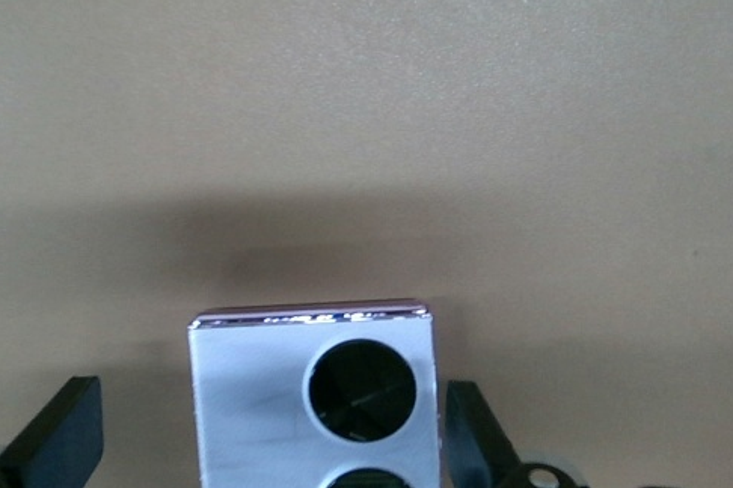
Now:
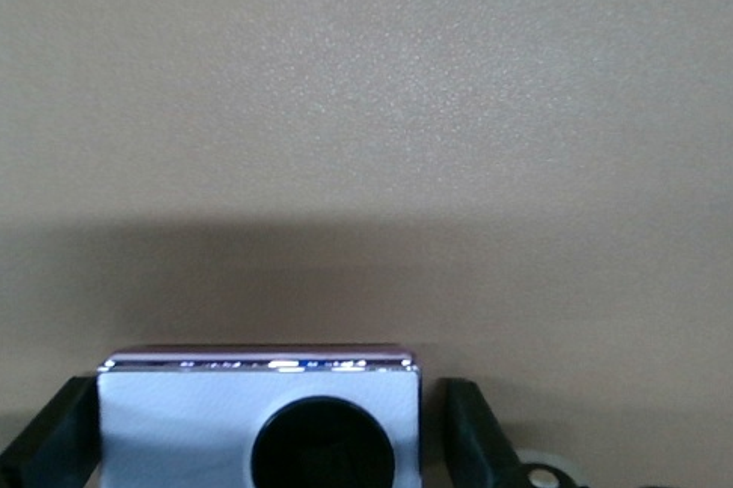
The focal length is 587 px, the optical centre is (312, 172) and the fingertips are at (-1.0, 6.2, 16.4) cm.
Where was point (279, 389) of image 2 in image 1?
[326, 336]
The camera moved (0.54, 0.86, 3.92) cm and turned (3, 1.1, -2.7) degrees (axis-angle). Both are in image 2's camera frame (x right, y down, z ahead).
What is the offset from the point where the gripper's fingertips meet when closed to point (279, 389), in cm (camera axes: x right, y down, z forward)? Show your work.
Match in image 1: (326, 336)
Lens distortion: small
With the camera's turn undone = (326, 336) rotated by (-3, -1.1, 2.7) degrees = (306, 370)
Disparity in x = 306 - 279 = 27 px
Pixels from centre = 306 - 312 = -6 px
Depth = (focal length * move right - pixels from centre * move ahead) / disparity = (587 * 0.54 - (-6) * 3.92) / 27 = (316.98 - (-23.52)) / 27 = 340.5 / 27 = 12.6 cm
Right of the camera = (x - centre x) * depth / focal length = (279 - 312) * 12.6 / 587 = -0.7 cm
Down from the camera = (y - centre y) * depth / focal length = (389 - 172) * 12.6 / 587 = 4.7 cm
From the fingertips = (right, down, depth) - fingertips = (-0.7, 4.7, 12.6) - (-1.0, 6.2, 16.4) = (0.3, -1.5, -3.8) cm
Would the fingertips close on that exact spot? no
